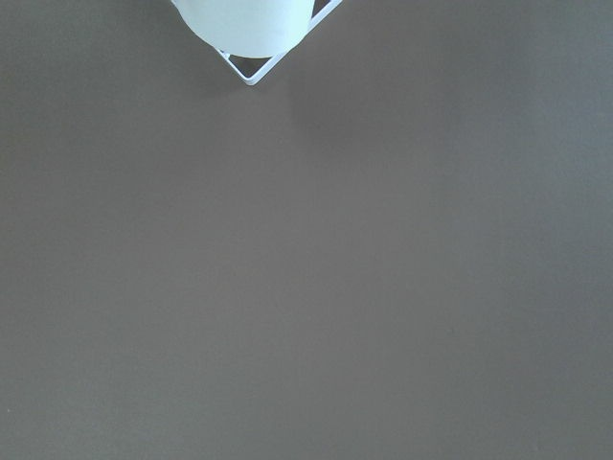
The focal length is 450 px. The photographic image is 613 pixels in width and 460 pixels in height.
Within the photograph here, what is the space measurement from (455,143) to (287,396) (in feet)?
0.726

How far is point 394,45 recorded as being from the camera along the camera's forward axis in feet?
1.035

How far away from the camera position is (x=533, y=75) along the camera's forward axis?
316 millimetres

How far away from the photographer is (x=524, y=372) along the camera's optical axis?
0.330m

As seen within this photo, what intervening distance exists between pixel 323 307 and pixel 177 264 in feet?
0.363

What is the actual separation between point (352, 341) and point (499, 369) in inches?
4.36

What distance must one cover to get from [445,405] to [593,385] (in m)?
0.111

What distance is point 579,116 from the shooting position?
12.53 inches

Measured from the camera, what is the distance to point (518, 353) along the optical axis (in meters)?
0.329

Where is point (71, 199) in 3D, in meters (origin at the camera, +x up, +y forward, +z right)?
(0.024, 0.322, -0.170)

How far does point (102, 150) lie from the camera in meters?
0.320

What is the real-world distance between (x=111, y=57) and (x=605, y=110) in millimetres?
355

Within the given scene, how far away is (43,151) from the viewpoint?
0.320 m

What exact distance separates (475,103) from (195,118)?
200 mm

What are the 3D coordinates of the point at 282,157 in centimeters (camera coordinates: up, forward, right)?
(5.4, 32.0, -1.8)

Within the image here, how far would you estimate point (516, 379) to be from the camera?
0.330m

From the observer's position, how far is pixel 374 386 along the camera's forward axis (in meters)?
0.330

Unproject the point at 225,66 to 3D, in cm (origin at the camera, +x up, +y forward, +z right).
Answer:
(11.8, 31.6, -5.8)
